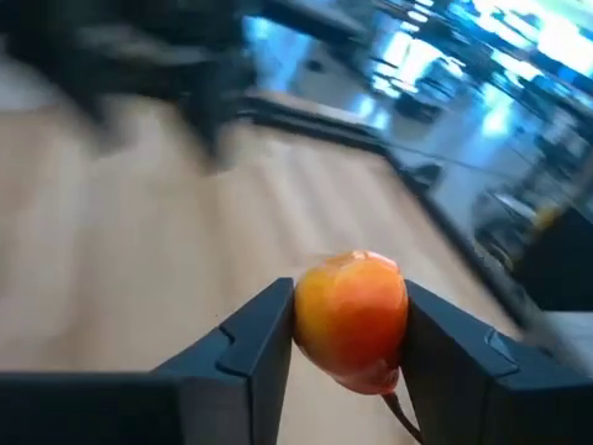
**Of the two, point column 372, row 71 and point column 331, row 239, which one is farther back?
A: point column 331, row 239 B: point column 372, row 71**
B

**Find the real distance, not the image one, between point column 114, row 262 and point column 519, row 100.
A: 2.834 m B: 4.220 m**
B

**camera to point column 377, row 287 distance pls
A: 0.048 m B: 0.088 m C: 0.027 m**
B

